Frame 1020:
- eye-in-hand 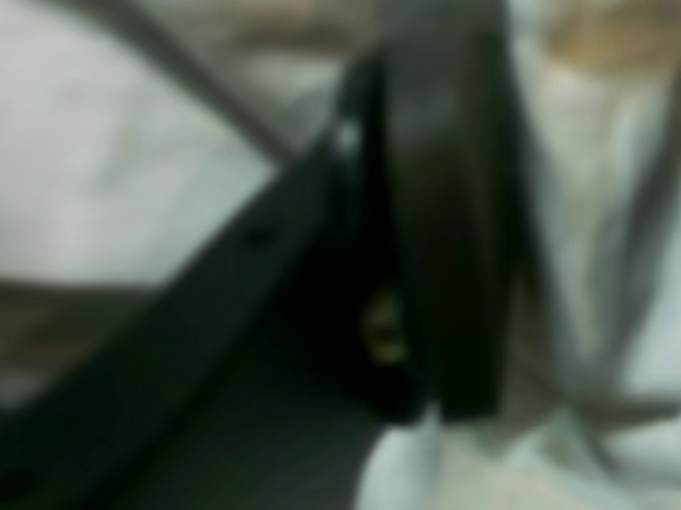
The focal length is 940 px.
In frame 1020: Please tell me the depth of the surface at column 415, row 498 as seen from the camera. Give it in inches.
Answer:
4.7
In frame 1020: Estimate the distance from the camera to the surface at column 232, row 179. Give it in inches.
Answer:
4.8
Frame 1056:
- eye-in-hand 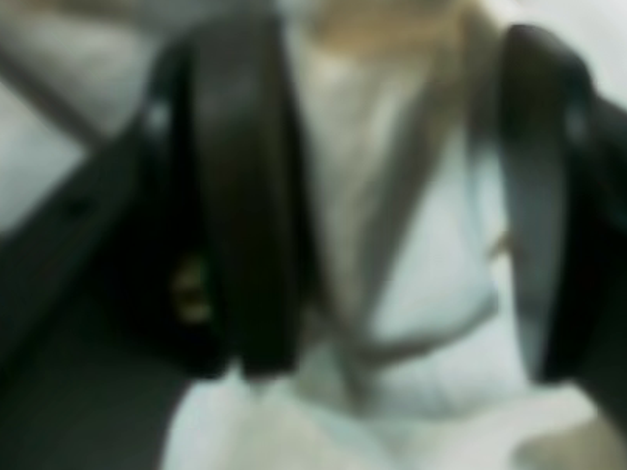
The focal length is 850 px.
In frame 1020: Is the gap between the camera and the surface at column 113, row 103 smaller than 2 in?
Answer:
No.
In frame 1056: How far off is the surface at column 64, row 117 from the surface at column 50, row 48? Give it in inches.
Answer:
0.4
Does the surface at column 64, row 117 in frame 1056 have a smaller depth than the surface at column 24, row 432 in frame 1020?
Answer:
No.
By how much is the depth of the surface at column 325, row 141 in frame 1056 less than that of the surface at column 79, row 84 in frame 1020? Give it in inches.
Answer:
1.0
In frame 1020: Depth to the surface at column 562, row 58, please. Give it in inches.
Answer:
3.9
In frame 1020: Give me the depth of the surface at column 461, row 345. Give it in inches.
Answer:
3.5
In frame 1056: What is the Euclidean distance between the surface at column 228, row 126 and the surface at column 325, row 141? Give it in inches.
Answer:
0.7
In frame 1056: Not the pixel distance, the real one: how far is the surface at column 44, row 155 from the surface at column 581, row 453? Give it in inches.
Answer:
3.3
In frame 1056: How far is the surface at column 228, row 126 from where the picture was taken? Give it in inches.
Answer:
3.3
